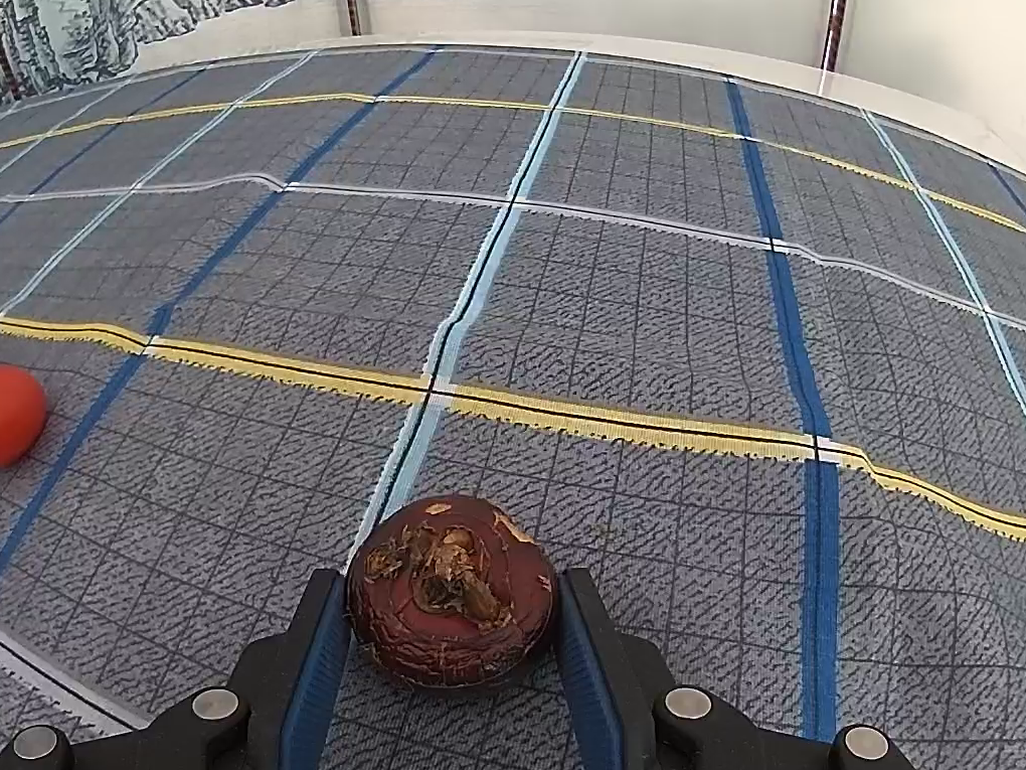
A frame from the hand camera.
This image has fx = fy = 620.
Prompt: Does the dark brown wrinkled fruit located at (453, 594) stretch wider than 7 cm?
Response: no

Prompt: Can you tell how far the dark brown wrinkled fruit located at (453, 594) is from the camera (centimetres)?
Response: 10.6 cm

